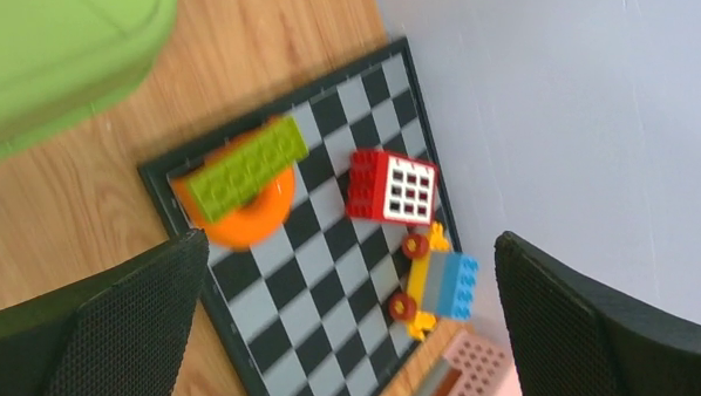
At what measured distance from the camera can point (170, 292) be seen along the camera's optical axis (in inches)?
4.91

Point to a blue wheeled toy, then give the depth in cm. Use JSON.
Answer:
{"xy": [439, 286], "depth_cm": 50.4}

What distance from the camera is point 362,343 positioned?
49.4 cm

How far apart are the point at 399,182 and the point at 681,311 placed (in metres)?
0.312

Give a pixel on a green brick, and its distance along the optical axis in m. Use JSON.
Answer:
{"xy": [250, 166], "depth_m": 0.358}

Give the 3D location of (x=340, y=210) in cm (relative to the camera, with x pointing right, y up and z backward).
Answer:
(-0.9, -1.1, -46.3)

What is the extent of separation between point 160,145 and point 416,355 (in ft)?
1.280

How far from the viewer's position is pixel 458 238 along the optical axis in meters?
0.622

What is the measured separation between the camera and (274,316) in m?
0.414

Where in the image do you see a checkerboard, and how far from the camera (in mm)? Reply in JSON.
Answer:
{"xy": [311, 329], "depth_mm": 443}

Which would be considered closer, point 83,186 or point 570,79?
point 83,186

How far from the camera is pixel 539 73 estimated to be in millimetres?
456

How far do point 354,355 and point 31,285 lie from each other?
0.282m

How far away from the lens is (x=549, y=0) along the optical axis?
1.369 feet

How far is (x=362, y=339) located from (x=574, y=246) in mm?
245

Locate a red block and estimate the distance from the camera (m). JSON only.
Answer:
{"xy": [393, 186], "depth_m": 0.466}

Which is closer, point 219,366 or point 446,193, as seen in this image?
point 219,366

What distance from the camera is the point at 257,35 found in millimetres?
411

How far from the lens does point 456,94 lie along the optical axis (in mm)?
523

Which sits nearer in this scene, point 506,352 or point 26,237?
point 26,237

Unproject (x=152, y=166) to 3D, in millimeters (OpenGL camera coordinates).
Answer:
(-129, 21, -334)
